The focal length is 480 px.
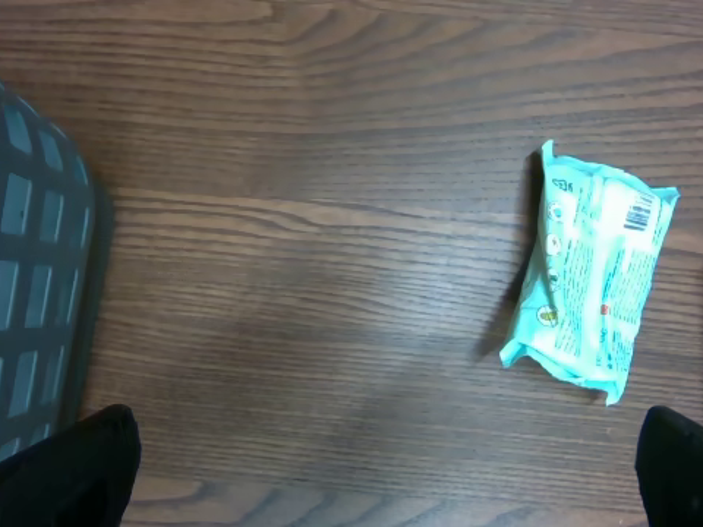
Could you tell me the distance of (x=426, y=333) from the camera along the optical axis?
0.884 ft

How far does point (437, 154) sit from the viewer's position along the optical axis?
0.28 m

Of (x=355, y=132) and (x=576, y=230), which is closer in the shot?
(x=576, y=230)

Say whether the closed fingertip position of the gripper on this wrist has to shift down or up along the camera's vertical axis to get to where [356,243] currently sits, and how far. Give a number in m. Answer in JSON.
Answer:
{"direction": "up", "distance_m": 0.045}

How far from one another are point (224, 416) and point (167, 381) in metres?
0.04

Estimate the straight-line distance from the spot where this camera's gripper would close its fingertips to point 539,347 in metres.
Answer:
0.17

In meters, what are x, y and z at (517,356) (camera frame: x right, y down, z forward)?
(0.088, 0.049, 0.245)

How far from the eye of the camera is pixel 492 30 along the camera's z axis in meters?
0.28

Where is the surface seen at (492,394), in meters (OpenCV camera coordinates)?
(0.080, 0.074, 0.264)

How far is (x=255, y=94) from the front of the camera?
28.9 centimetres

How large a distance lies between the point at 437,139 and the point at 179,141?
0.501 ft

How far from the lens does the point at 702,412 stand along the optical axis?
0.26m

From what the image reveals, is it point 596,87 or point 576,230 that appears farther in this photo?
point 596,87

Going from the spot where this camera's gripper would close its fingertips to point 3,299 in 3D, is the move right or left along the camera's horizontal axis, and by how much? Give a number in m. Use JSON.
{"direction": "left", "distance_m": 0.134}

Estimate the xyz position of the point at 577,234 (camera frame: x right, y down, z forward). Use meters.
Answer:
(0.118, -0.015, 0.240)

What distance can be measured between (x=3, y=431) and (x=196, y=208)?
0.463ft

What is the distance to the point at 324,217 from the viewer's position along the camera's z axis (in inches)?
10.99

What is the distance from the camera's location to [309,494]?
0.27 m

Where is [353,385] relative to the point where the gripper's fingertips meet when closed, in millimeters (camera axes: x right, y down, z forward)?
(-3, 35, 174)

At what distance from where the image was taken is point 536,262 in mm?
253

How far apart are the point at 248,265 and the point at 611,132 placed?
0.753 feet

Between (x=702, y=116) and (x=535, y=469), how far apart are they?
23.3 centimetres

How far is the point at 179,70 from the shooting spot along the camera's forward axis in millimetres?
292

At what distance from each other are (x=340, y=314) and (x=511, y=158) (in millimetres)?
136

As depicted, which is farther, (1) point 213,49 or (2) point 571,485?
(1) point 213,49
